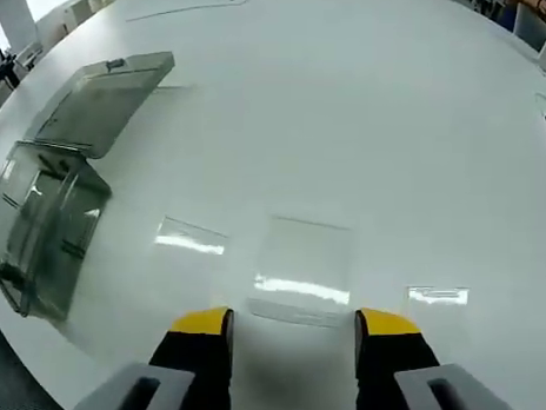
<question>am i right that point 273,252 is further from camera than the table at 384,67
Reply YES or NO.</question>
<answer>NO.</answer>
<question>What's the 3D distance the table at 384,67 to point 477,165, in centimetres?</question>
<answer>14.0 centimetres.</answer>
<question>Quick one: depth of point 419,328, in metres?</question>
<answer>0.111 metres.</answer>
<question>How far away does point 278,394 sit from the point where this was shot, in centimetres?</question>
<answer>10.2 centimetres.</answer>
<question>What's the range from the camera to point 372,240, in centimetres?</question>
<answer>13.7 centimetres.</answer>
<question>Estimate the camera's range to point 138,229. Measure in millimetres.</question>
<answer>149 millimetres.</answer>
